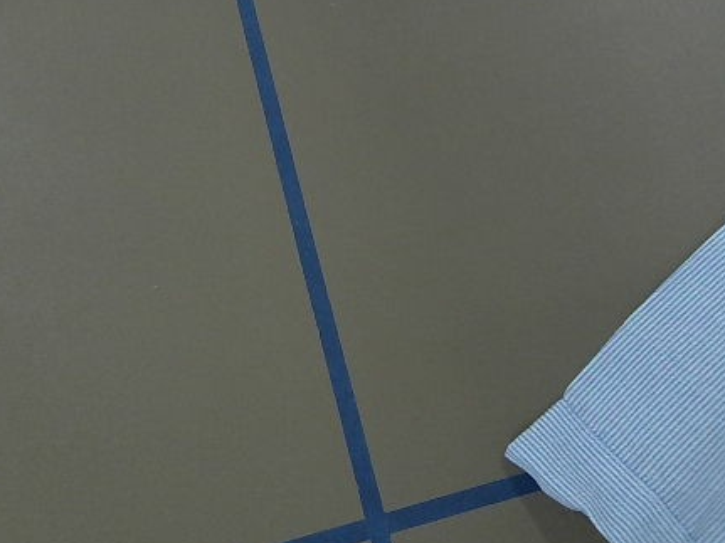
### Based on this photo, what's the distance between the point at (323, 153) and the point at (185, 177)? (Unit: cm)
Roughly 8.1 centimetres in a straight line.

### Tell me the distance between the camera and the point at (224, 328). (Unit: cm)
About 43.1 centimetres.

### Give the depth of the point at (44, 54) relative to the camera. (Unit: cm)
The camera is 48.5 centimetres from the point at (44, 54).

### Is the point at (167, 387) in excess of 50 centimetres from the lens? Yes or no?
no

### is the point at (140, 316) further away than 30 centimetres from cam
Yes or no?
yes

